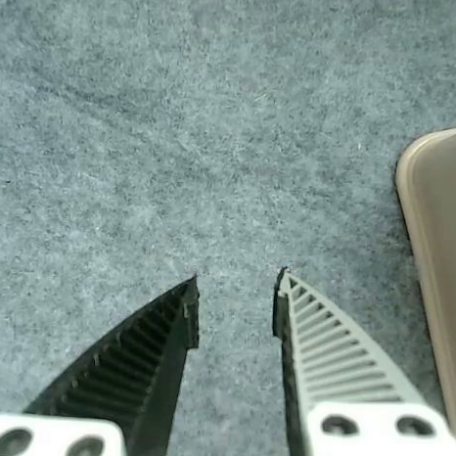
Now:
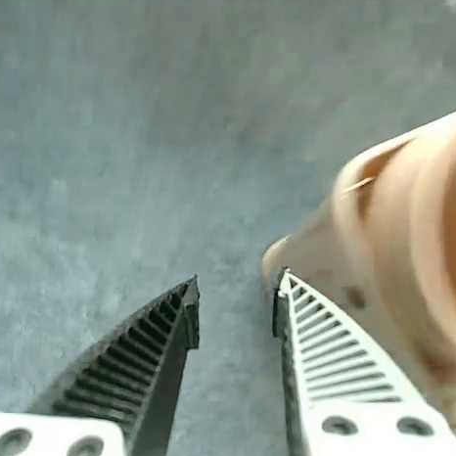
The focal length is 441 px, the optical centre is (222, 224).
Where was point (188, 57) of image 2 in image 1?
out of view
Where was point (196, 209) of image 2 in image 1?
[286, 87]
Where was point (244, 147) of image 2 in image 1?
out of view
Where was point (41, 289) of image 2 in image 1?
[33, 184]
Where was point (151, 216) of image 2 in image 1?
[213, 90]
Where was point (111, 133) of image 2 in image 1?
out of view
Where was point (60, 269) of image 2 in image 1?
[64, 157]
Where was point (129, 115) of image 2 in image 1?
out of view
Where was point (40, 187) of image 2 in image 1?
[39, 18]
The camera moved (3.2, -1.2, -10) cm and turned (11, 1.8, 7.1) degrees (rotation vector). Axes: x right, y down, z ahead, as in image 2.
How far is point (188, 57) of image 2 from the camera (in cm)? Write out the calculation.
In image 1: out of view, so can't triangulate
Depth ≈ 30.2 cm
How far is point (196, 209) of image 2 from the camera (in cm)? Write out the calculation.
In image 1: (286, 87)
Lens distortion: small
With the camera's turn undone = (286, 87) rotated by (-11, -1.8, -7.1) degrees = (258, 170)
Shift in x = 258 - 196 = 62 px
Pixels from centre = 258 - 222 = 36 px
Depth = (focal length * move right - pixels from centre * move ahead) / shift = (441 * 3.2 - 36 * (-10)) / 62 = (1411.2 - (-360)) / 62 = 1771.2 / 62 = 28.6 cm
